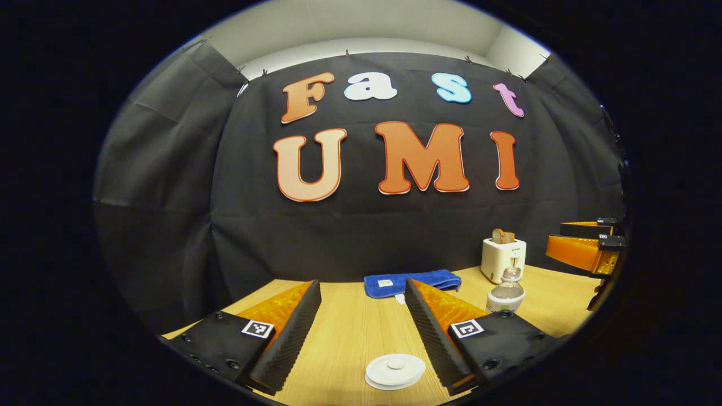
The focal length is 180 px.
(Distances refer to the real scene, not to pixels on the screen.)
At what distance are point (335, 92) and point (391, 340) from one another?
1.066 m

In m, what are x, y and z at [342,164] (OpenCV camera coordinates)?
(-0.077, -0.200, 0.714)

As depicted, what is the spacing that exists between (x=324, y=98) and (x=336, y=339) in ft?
3.339

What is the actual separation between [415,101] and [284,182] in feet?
2.382

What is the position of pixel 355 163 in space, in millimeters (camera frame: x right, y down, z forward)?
(-23, -203, 710)

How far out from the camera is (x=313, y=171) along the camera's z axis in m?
0.723

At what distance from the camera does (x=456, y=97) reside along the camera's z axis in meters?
0.647

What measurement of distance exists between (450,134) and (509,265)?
0.641 metres

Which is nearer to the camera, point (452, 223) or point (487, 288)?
point (487, 288)

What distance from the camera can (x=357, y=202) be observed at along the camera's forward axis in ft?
2.364

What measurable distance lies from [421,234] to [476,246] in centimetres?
27.6

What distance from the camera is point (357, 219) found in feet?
2.378

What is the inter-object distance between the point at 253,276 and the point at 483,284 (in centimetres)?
101.9

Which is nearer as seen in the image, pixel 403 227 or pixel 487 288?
pixel 487 288

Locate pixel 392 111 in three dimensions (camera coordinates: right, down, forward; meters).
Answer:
(0.138, -0.477, 0.684)

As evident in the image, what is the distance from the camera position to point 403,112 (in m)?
0.679

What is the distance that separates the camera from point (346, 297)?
1.964ft

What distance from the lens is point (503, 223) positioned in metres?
0.637

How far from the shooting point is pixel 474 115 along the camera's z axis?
2.059 feet

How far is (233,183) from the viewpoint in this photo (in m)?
0.676
